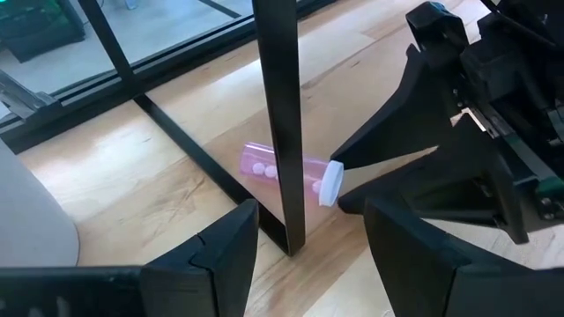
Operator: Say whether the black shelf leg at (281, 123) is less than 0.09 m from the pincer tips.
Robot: Yes.
